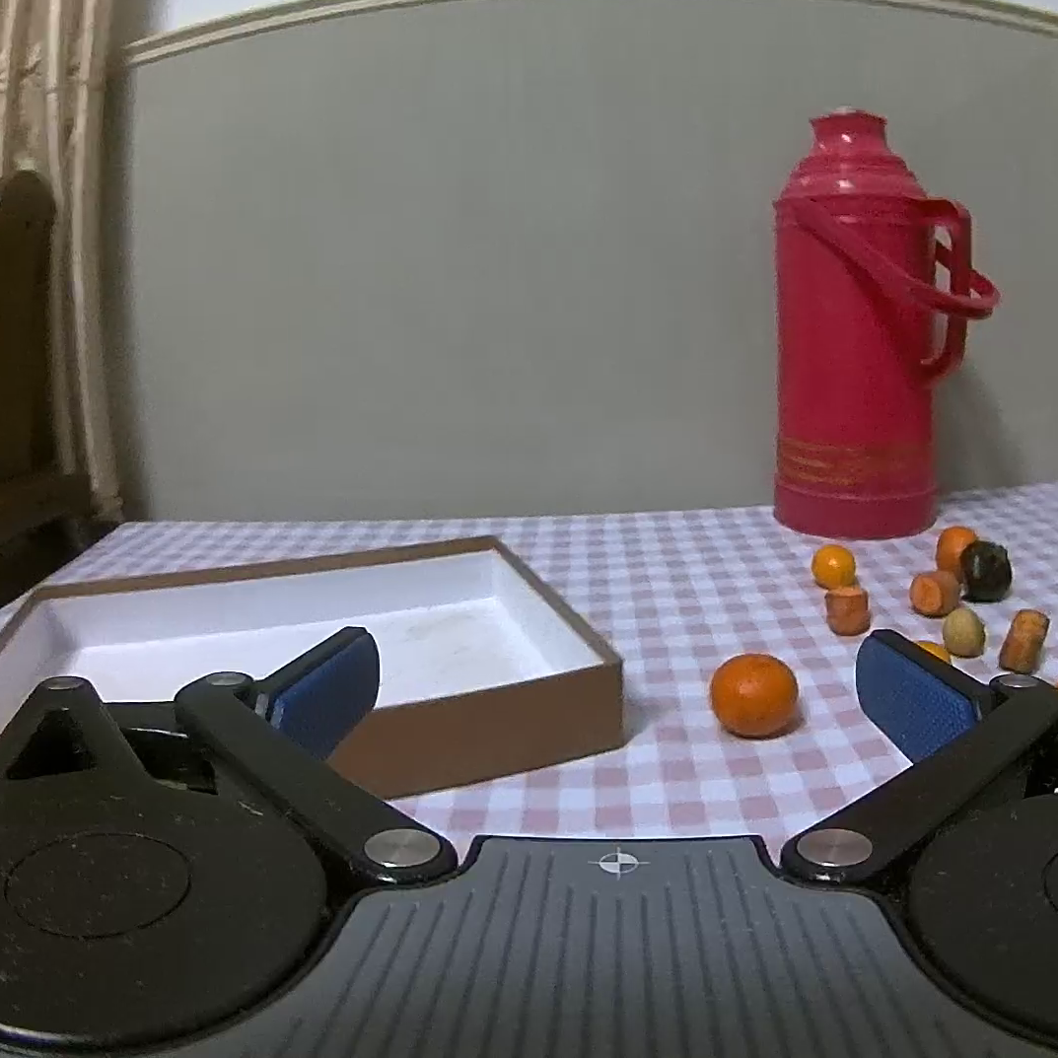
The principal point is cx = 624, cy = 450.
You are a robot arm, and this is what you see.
pos of the red flask relative to cam, x right, y down, z forward, in cm [19.9, -7.7, 57.4]
